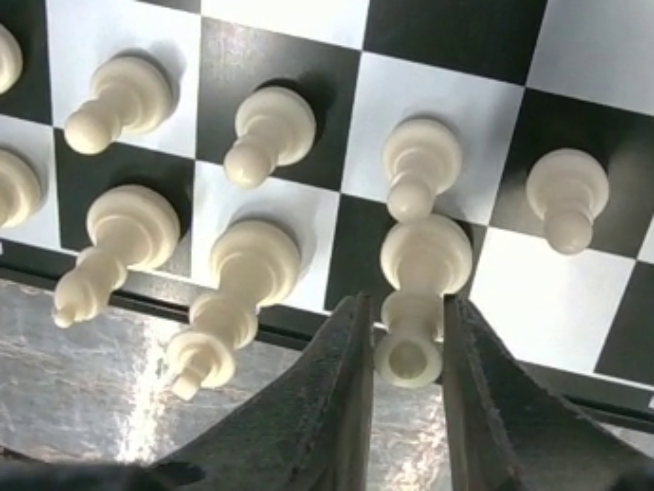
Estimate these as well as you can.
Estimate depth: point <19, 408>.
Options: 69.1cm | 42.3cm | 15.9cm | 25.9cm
25.9cm
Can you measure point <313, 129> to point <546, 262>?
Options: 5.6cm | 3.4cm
5.6cm
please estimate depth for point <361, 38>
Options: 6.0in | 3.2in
6.0in
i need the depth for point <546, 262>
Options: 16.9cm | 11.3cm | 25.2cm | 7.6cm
16.9cm
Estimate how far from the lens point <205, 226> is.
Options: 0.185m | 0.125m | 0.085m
0.185m
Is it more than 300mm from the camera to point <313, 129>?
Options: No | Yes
No
